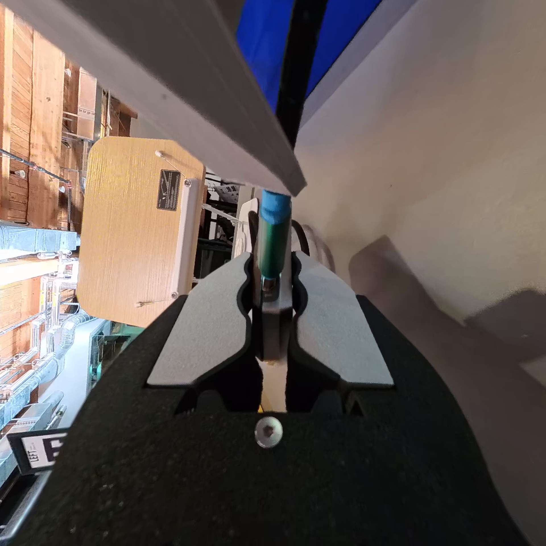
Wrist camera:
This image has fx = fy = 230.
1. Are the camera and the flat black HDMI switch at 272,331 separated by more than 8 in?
Nope
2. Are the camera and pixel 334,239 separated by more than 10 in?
Nope
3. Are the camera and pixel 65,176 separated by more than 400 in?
Nope
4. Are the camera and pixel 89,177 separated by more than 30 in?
Nope
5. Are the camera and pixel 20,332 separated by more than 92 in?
Yep
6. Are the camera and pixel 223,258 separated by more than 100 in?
Nope
